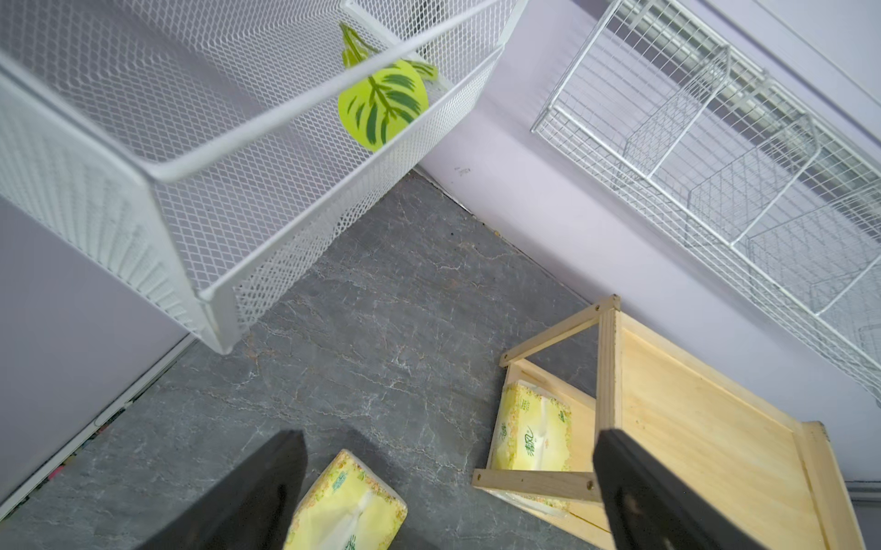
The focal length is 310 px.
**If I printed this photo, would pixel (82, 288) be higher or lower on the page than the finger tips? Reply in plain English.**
Pixel (82, 288) is higher in the photo.

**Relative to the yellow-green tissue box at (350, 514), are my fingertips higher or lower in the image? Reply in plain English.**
The fingertips are higher in the image.

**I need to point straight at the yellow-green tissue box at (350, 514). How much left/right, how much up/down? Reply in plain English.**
Needs 94 millimeters left and 255 millimeters down to point at the yellow-green tissue box at (350, 514).

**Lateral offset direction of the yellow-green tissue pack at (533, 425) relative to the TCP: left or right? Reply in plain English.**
Looks like right.

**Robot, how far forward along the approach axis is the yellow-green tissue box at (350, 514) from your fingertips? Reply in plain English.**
About 111 millimeters.

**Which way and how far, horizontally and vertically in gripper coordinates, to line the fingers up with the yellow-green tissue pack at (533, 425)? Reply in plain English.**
The sideways and vertical offset from the gripper's axis to the yellow-green tissue pack at (533, 425) is 118 millimeters right and 263 millimeters down.

